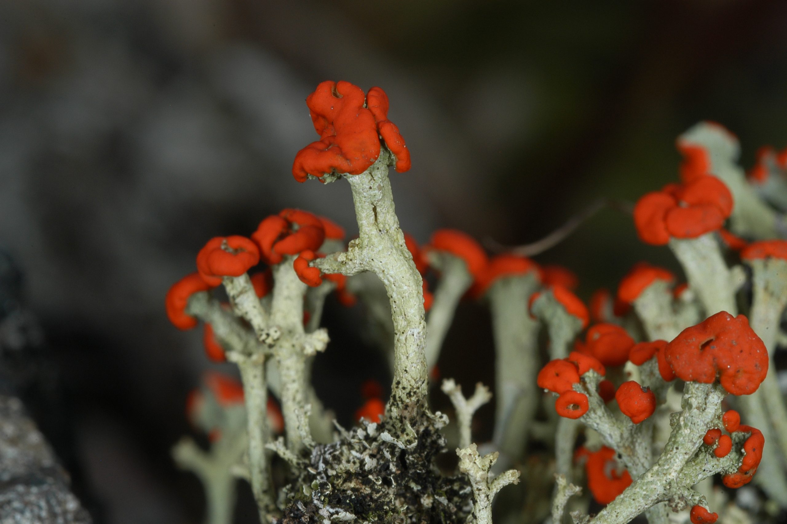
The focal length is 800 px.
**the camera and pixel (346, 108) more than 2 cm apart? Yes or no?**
yes

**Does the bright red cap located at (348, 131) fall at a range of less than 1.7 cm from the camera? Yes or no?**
no

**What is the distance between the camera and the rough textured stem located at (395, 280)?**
3.7 cm

